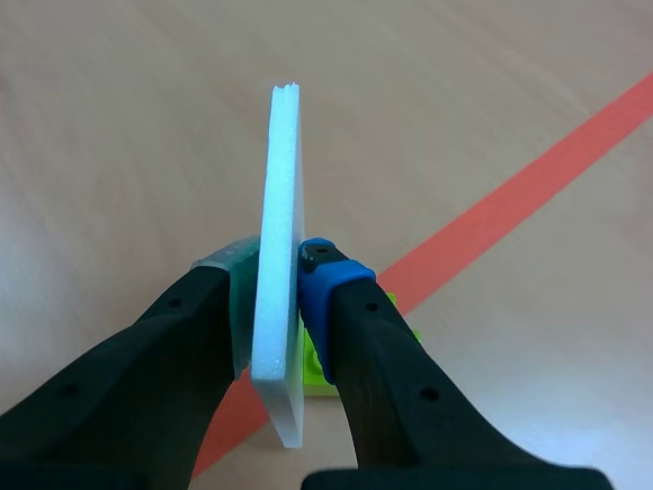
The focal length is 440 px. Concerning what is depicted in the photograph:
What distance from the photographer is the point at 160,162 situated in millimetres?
216

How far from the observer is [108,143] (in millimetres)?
221

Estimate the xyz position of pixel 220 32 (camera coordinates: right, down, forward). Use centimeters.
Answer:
(-6.6, -13.1, 27.0)

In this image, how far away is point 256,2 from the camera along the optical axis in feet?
0.944

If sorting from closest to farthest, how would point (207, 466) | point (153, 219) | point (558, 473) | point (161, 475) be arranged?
point (558, 473), point (161, 475), point (207, 466), point (153, 219)

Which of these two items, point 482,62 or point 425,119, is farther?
point 482,62

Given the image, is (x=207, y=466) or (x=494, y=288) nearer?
(x=207, y=466)

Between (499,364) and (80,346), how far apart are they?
16.4cm

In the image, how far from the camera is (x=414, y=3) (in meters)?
0.296

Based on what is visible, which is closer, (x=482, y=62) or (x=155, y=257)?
(x=155, y=257)

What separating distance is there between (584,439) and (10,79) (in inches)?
12.79

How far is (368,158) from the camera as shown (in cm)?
22.4

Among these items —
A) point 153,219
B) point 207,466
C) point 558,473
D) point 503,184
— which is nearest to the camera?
point 558,473

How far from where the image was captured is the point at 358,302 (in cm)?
9.0

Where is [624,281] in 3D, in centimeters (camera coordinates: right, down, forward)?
(13.5, 1.6, 19.6)

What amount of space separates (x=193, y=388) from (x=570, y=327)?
0.529 feet

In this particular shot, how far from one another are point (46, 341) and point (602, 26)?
1.221 ft

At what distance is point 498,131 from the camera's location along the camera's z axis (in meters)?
0.239

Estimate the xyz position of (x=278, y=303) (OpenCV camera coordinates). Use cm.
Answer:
(-0.9, 1.1, 8.4)

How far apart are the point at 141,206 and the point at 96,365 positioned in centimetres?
14.8

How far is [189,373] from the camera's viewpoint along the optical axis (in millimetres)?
85

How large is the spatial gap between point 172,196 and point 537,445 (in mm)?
184

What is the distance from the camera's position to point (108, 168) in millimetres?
213
